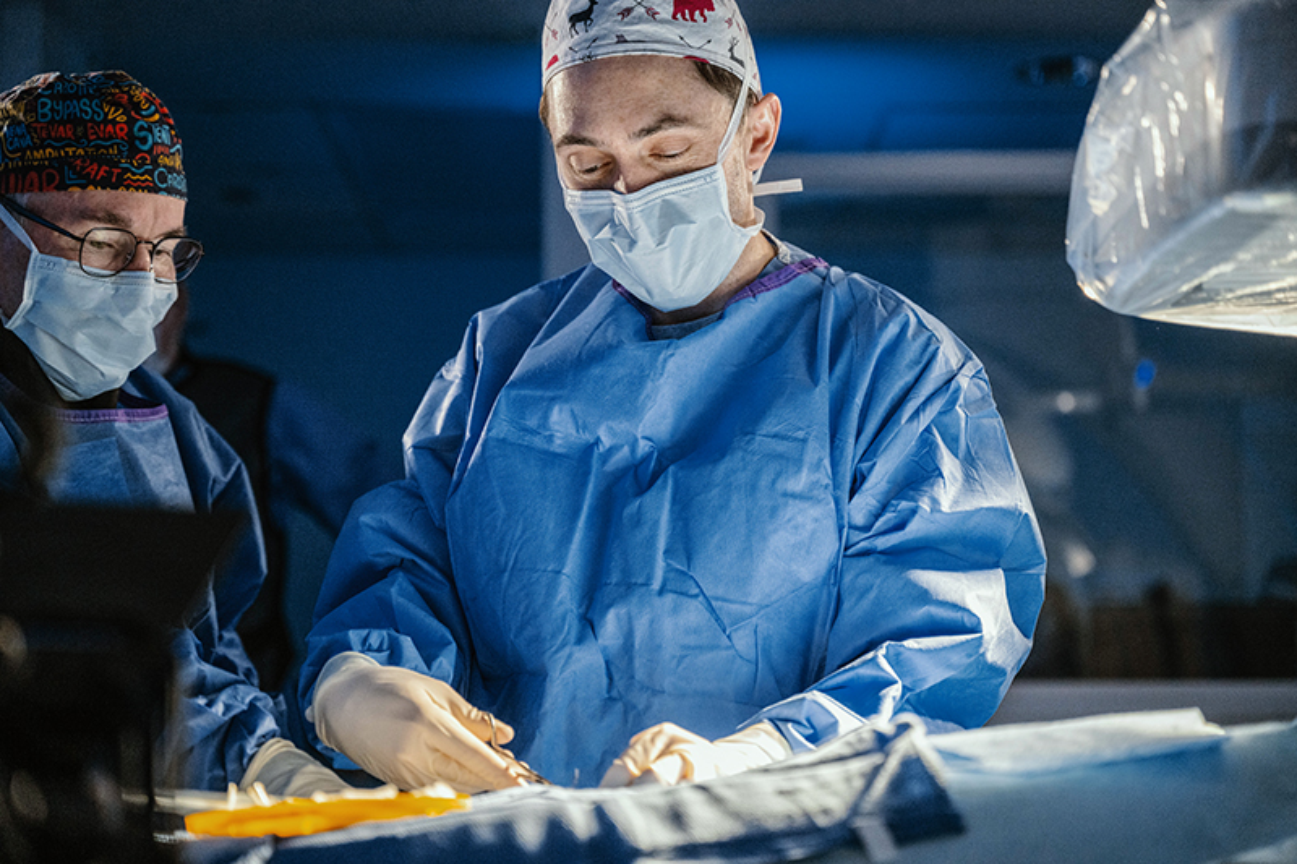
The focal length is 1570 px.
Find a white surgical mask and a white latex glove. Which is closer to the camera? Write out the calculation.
White surgical mask: at (667, 230), depth ~ 130.8 cm
White latex glove: at (407, 727), depth ~ 115.1 cm
Compare the depths: 115.1 < 130.8
Answer: white latex glove
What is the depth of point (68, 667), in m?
0.739
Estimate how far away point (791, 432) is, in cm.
125.1
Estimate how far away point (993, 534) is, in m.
1.198
